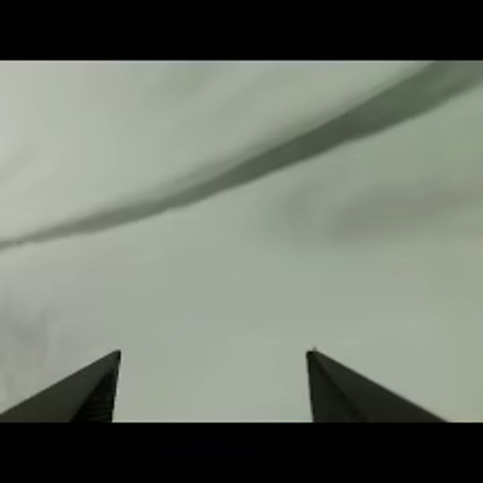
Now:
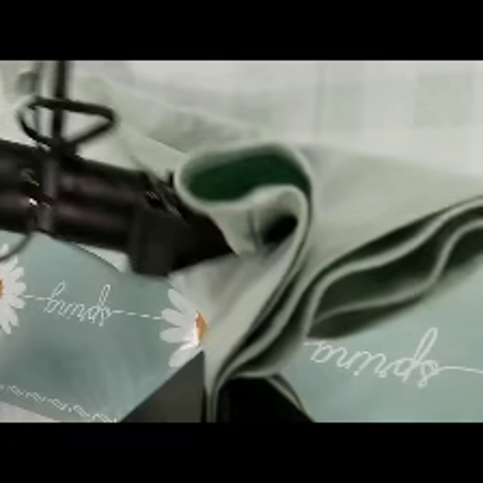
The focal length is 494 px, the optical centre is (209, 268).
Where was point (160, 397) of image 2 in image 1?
on the gripper
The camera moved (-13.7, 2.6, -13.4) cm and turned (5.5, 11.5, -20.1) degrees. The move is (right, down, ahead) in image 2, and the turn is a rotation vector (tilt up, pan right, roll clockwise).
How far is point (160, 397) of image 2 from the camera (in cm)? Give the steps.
In image 1: it moves with the camera, so can't triangulate
Depth ≈ 14.6 cm
